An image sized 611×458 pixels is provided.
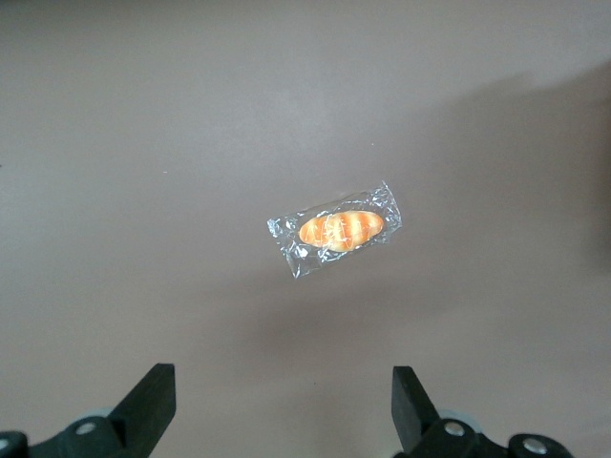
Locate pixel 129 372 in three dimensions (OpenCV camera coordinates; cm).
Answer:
(-31.5, 24.4, 64.8)

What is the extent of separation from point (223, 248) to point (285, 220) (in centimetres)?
11.3

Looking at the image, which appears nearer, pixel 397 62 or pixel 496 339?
pixel 397 62

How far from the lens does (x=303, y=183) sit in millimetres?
601

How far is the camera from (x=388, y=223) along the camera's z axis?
60.9 cm

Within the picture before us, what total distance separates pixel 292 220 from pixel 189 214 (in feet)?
0.556

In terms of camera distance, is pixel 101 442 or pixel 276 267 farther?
pixel 276 267

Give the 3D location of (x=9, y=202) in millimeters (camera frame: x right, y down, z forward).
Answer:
(-487, -51, 600)

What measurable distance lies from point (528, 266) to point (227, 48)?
0.608 metres

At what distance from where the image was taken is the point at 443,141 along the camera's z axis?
1.947ft

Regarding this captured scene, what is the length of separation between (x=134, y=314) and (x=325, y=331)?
1.079 feet

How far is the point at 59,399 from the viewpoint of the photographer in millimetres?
654

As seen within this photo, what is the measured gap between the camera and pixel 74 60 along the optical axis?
567 mm

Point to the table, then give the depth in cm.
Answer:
(144, 144), 58.8 cm

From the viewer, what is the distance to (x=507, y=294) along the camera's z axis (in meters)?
0.633

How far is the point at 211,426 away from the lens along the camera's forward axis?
66.6 centimetres

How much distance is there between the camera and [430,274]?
62.6 centimetres

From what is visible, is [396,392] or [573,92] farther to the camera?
[573,92]
